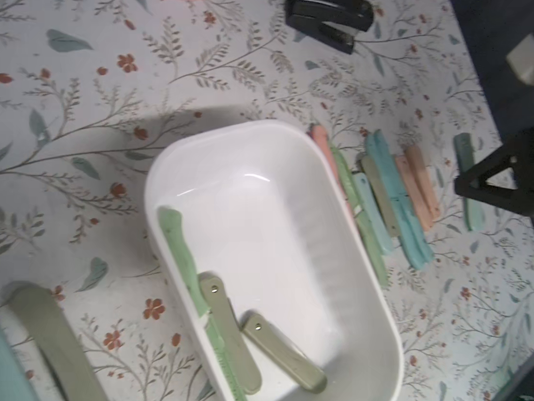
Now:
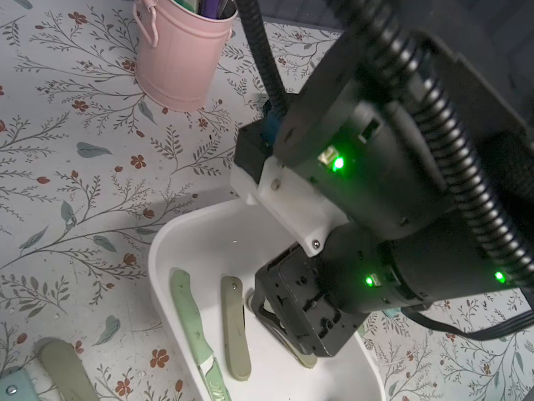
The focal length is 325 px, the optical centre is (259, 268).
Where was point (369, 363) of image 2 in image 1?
[388, 319]
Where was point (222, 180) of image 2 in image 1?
[231, 96]
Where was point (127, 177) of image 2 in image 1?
[113, 83]
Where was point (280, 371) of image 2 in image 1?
[287, 327]
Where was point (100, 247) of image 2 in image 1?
[81, 173]
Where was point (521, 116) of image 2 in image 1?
moved
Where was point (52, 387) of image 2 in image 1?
[28, 338]
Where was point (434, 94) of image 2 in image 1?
moved
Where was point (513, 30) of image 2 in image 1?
out of view
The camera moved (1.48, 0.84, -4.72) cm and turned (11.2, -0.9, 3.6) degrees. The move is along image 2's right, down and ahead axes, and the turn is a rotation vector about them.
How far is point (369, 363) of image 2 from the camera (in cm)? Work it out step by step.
Same point in image 1: (388, 319)
Lens distortion: small, but non-square pixels can throw off triangulation
Estimated depth ~ 32.0 cm
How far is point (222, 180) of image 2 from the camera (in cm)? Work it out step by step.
Same point in image 1: (231, 96)
Lens distortion: small, but non-square pixels can throw off triangulation
Estimated depth ~ 40.1 cm
